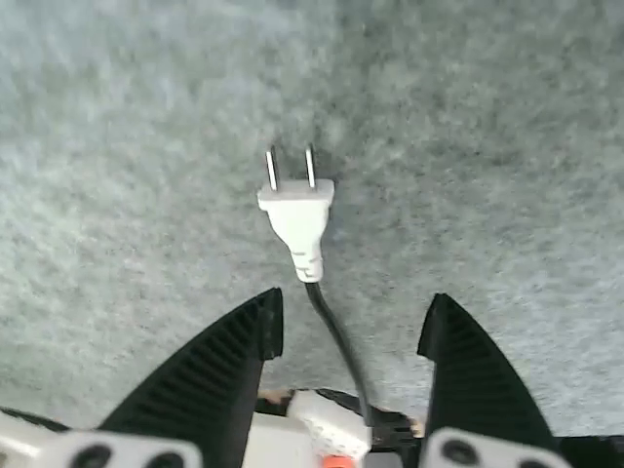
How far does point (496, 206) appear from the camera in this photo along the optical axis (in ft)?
0.501

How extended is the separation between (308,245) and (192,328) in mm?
96

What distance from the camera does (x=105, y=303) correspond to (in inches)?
8.24

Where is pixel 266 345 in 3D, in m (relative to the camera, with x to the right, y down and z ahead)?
(-0.014, 0.029, 0.115)

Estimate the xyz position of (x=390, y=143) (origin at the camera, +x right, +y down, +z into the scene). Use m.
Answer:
(0.022, -0.029, 0.139)

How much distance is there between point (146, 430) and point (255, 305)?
4.5 cm

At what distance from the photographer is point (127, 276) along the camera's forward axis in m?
0.194

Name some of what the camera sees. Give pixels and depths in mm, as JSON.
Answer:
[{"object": "flat two-prong plug", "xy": [295, 210], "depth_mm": 143}]

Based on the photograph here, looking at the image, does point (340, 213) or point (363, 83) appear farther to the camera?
point (340, 213)

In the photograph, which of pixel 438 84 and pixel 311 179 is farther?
pixel 311 179

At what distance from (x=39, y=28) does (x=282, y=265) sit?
111mm

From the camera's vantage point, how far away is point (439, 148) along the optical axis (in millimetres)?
139

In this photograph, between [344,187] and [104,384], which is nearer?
[344,187]

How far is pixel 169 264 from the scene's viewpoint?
18.7 cm

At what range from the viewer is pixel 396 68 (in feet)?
0.402

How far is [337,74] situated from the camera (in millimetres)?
125

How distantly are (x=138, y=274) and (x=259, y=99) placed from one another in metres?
0.104

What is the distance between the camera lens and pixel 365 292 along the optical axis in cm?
18.9
